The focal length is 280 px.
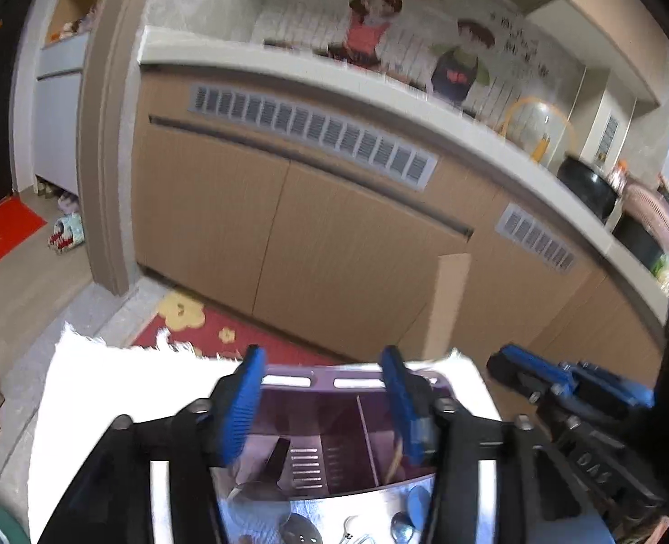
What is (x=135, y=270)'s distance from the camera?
0.867 m

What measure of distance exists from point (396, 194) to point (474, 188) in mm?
178

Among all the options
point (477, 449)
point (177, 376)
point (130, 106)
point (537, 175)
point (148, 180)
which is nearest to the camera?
point (477, 449)

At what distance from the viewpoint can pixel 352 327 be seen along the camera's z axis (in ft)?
2.685

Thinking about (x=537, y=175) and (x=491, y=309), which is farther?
(x=491, y=309)

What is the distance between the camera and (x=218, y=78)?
1.618ft

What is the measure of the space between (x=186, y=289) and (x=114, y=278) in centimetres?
29.8

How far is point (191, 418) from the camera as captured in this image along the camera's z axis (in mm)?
67

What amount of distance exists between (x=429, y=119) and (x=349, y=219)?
0.947ft

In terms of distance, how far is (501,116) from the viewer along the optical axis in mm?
862

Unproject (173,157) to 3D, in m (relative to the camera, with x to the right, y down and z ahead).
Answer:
(-0.430, -0.313, 0.617)

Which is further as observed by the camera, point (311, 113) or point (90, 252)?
point (90, 252)

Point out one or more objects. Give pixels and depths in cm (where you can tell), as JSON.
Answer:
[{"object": "white counter", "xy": [326, 79], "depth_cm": 45.2}, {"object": "white cloth", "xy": [99, 402], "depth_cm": 18.0}, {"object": "red flowered floor mat", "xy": [217, 329], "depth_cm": 89.9}, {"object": "dark handle", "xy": [280, 454]}, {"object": "purple utensil holder", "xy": [323, 372], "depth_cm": 19.8}]

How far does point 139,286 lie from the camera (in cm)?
89.0

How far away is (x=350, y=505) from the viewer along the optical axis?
201mm

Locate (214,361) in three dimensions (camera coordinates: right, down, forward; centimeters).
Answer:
(-13.1, 9.9, 27.8)

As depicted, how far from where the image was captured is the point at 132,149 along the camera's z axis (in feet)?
2.013

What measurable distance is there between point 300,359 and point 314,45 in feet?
4.012
